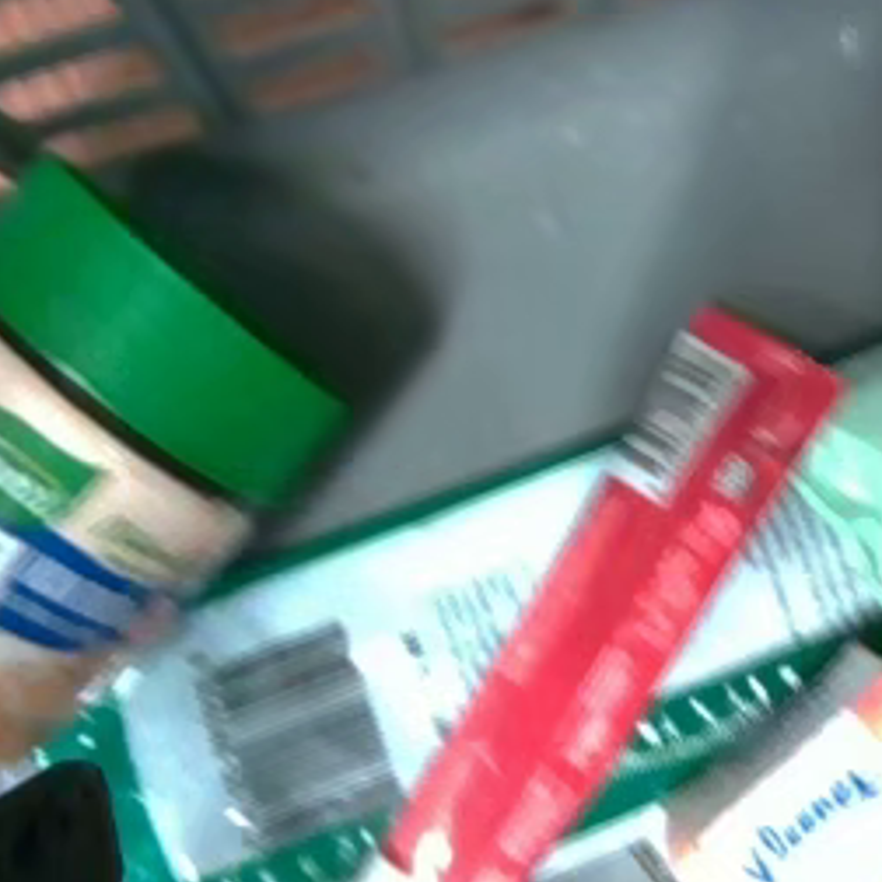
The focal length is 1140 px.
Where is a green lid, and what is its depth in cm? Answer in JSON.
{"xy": [68, 278], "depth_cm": 16.4}
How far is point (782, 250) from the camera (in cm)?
24.1
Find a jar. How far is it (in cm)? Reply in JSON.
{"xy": [5, 488], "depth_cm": 16.1}
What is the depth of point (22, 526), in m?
0.163
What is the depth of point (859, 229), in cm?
24.3
